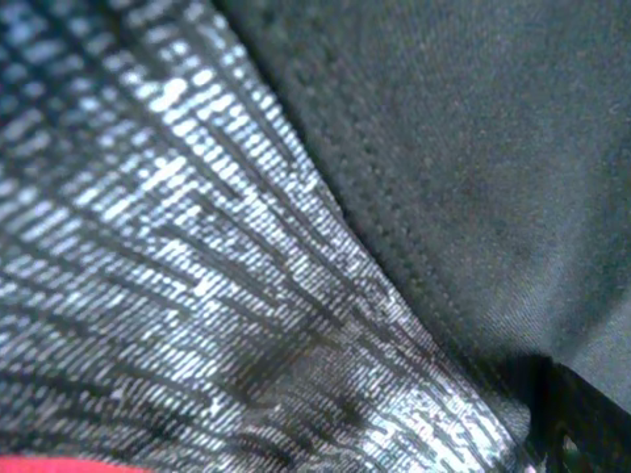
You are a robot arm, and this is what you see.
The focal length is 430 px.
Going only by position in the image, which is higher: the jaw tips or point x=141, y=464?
the jaw tips
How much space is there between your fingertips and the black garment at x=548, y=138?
6.4 cm
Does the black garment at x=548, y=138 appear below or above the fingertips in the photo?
above
